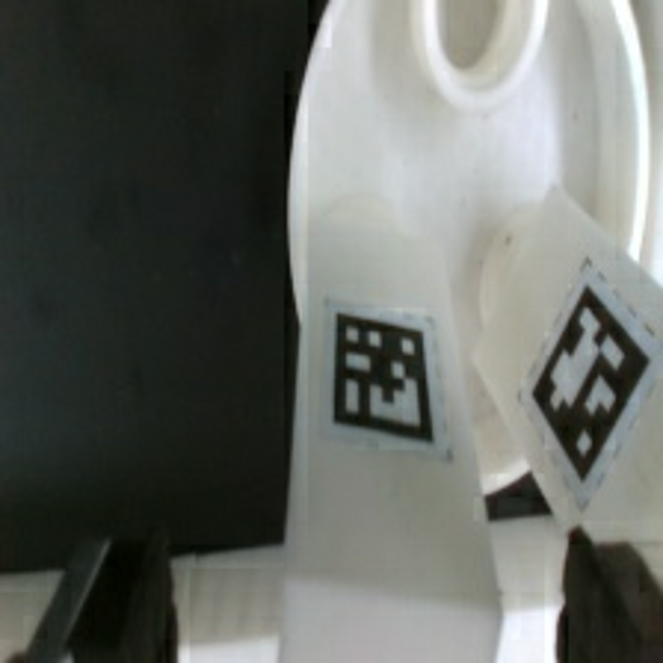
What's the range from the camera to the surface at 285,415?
That's 0.179 m.
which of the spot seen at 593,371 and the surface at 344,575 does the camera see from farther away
The spot seen at 593,371, by depth.
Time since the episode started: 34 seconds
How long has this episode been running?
34 seconds
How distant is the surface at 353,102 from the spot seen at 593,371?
Around 0.080 m.
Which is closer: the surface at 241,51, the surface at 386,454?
That's the surface at 386,454.
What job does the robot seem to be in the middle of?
Assembling a small white stool
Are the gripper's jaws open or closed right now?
Open
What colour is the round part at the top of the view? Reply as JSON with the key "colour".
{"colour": "white"}
